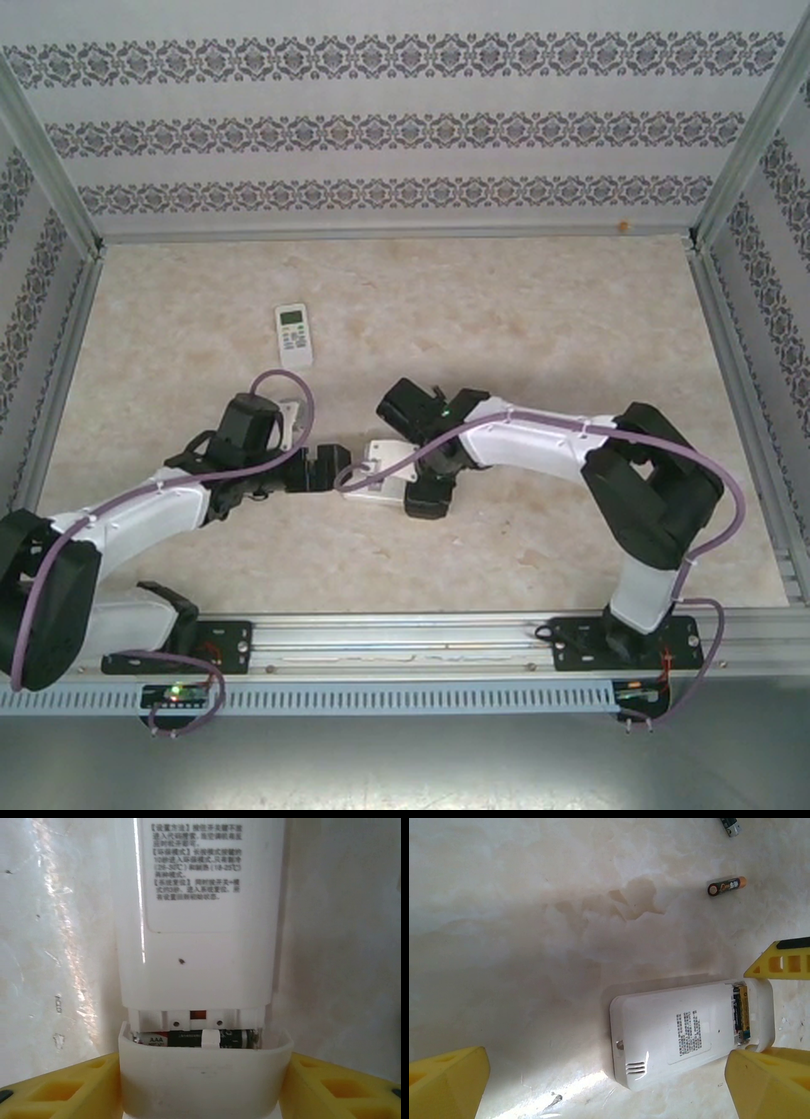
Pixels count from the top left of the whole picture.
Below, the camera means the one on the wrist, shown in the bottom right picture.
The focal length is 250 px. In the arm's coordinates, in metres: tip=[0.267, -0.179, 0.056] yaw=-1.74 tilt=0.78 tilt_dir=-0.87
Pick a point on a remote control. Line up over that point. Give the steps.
Remote control: at (672, 1037)
Where the gripper would land: (563, 1042)
Offset right in the image ≈ 0.061 m
Offset up in the image ≈ 0.000 m
Image right, in the arm's axes = (cos(yaw), sin(yaw)) = (cos(-1.74), sin(-1.74)) = (-0.168, -0.986)
Image up, in the arm's axes = (-sin(yaw), cos(yaw)) = (0.986, -0.168)
Move = offset right × image right + offset up × image up = 0.061 × (-0.168, -0.986) + 0.000 × (0.986, -0.168) = (-0.010, -0.060) m
Target = tip + move = (0.267, -0.179) + (-0.010, -0.060) = (0.257, -0.239) m
Length of the move = √((-0.010)² + (-0.060)²) = 0.061 m
Lined up to begin with (within 0.02 m)? 0.061 ≥ 0.02, so no
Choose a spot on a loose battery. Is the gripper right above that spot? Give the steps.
Loose battery: at (726, 885)
Where the gripper would land: (563, 1042)
Offset right in the image ≈ 0.130 m
Offset up in the image ≈ 0.114 m
Image right, in the arm's axes = (cos(yaw), sin(yaw)) = (cos(-1.74), sin(-1.74)) = (-0.168, -0.986)
Image up, in the arm's axes = (-sin(yaw), cos(yaw)) = (0.986, -0.168)
Move = offset right × image right + offset up × image up = 0.130 × (-0.168, -0.986) + 0.114 × (0.986, -0.168) = (0.091, -0.147) m
Target = tip + move = (0.267, -0.179) + (0.091, -0.147) = (0.358, -0.326) m
Length of the move = √(0.091² + (-0.147)²) = 0.173 m
Lined up (within 0.02 m)? 0.173 ≥ 0.02, so no
